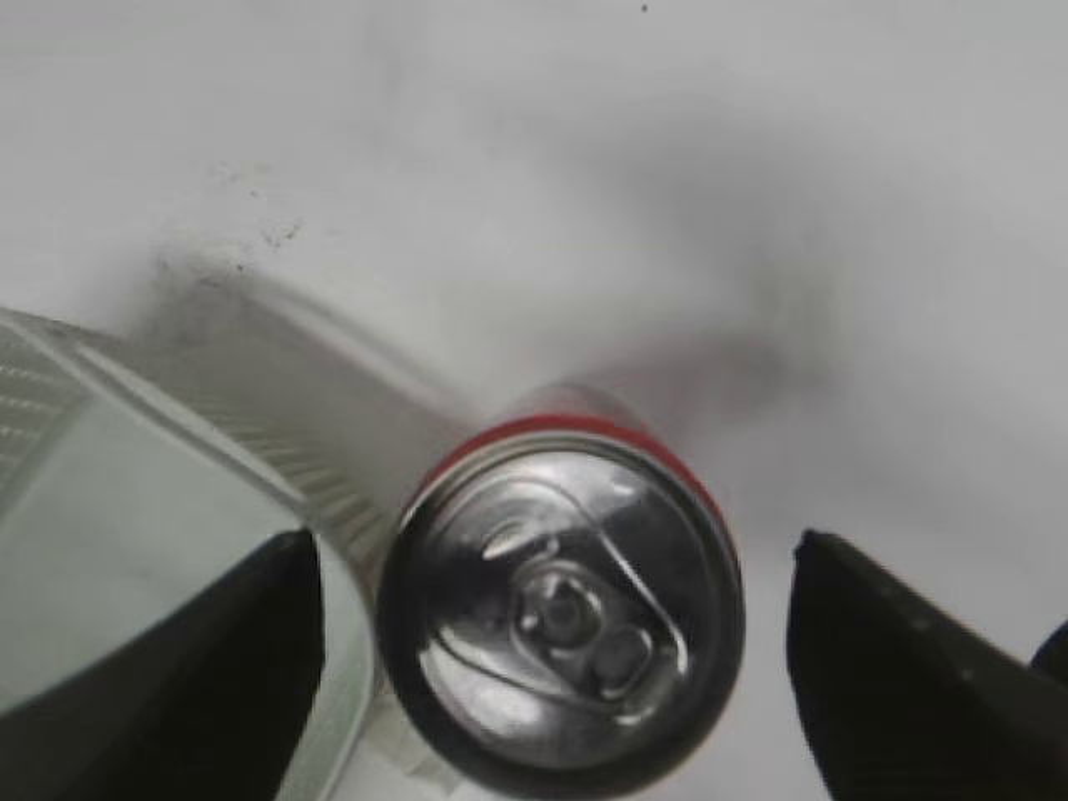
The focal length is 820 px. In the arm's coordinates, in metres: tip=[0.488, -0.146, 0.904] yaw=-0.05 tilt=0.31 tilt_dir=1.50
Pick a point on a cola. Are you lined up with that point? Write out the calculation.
Cola: pixel (559, 634)
Where the gripper would land: (554, 598)
Error right in the picture ≈ 0.000 m
Error up in the picture ≈ -0.001 m
Picture right, in the arm's axes = (cos(yaw), sin(yaw)) = (cos(-0.05), sin(-0.05)) = (0.999, -0.050)
Picture up, in the arm's axes = (-sin(yaw), cos(yaw)) = (0.050, 0.999)
Move = error right × picture right + error up × picture up = 0.000 × (0.999, -0.050) + (-0.001) × (0.050, 0.999) = (0.000, -0.001) m
Goal = tip + move = (0.488, -0.146) + (0.000, -0.001) = (0.488, -0.147) m
Distance to move = √(0.000² + (-0.001)²) = 0.001 m
Lined up (within 0.02 m)? 0.001 < 0.02, so yes
